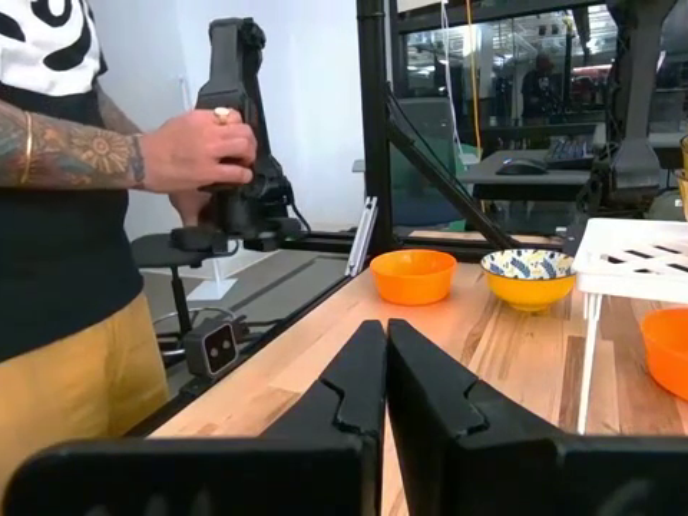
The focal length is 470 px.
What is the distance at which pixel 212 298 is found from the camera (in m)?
2.927

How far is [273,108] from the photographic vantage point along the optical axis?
125.99 inches

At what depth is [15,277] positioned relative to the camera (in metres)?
0.402

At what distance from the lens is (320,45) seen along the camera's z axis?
3037mm

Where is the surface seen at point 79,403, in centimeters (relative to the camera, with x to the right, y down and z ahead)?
(-25.9, 14.2, 45.2)

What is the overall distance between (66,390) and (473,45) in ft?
11.493

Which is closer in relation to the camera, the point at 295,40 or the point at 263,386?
the point at 263,386

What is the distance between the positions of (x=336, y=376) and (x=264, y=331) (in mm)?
508

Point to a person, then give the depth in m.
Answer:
(7, 215), 0.392 m

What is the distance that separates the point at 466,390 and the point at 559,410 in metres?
0.379

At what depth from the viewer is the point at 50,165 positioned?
36.7 centimetres

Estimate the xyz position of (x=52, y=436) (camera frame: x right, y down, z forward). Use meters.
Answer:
(-0.272, 0.166, 0.430)

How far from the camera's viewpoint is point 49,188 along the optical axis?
0.379m

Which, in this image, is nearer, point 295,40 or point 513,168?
point 513,168

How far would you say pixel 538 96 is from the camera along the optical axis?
126.47 inches

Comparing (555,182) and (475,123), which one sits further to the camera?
(475,123)

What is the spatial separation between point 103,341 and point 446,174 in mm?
569

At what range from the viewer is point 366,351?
0.279 ft
